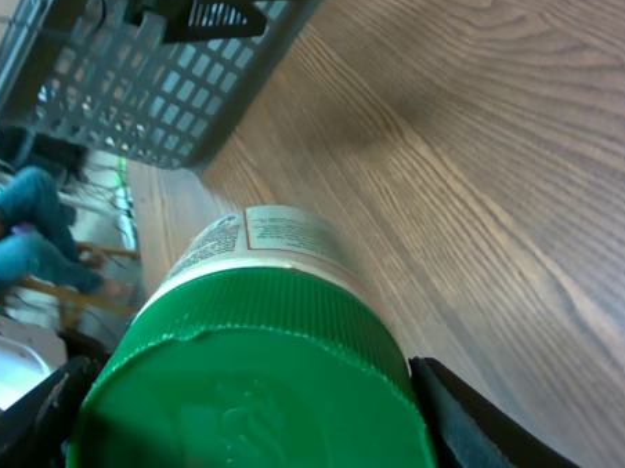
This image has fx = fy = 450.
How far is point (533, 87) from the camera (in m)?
0.337
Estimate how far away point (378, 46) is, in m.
0.476
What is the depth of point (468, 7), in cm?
40.6
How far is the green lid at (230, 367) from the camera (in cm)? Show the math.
True span: about 5.4 cm
Opposite edges: (105, 367), (405, 367)
Apparent span = 405 - 105 = 300 px
Distance = focal length * true span / apparent span = 450 * 5.4 / 300 = 8.1 cm
